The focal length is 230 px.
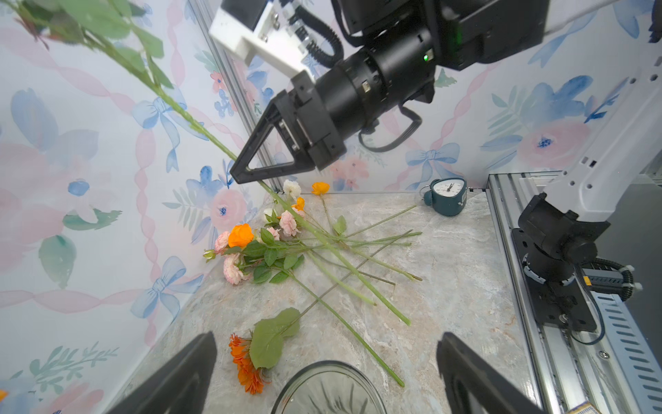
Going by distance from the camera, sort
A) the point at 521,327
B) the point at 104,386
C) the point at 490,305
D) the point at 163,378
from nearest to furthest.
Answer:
1. the point at 163,378
2. the point at 521,327
3. the point at 490,305
4. the point at 104,386

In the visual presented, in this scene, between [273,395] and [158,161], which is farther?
[158,161]

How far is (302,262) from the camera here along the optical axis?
594mm

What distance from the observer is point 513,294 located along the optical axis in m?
0.411

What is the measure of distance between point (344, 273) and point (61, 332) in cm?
53.8

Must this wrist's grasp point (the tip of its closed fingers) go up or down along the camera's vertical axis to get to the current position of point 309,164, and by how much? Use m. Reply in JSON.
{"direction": "up", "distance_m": 0.091}

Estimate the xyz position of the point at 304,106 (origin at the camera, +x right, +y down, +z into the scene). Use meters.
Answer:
(-0.016, -0.074, 0.176)

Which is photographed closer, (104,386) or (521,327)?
(521,327)

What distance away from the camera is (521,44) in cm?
18.0

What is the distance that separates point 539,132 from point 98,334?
1051 mm

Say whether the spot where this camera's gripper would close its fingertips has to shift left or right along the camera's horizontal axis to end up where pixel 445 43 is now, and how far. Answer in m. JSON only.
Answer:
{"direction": "right", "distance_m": 0.099}

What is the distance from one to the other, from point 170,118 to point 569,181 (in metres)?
0.787

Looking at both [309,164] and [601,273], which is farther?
[601,273]

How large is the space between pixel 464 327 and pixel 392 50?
0.411 m

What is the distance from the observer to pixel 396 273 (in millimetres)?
501

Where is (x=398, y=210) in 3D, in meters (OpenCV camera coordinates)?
(0.199, 0.001, 0.639)

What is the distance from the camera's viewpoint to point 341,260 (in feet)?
1.811

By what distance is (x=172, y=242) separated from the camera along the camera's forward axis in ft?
1.923

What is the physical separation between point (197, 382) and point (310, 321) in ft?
1.388

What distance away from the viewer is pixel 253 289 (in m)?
0.572

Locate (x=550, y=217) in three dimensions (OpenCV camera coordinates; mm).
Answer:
(340, 9, 351)

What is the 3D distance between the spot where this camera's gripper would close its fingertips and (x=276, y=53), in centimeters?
19.9

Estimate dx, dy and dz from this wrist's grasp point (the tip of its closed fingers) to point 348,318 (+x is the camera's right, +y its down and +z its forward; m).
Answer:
(0.043, 0.148, 0.363)

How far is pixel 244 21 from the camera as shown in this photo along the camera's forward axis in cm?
18.0

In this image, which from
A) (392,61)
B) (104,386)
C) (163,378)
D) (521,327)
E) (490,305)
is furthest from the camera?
(104,386)

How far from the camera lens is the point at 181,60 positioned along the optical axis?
1.925 ft

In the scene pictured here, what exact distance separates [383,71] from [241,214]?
2.275 ft
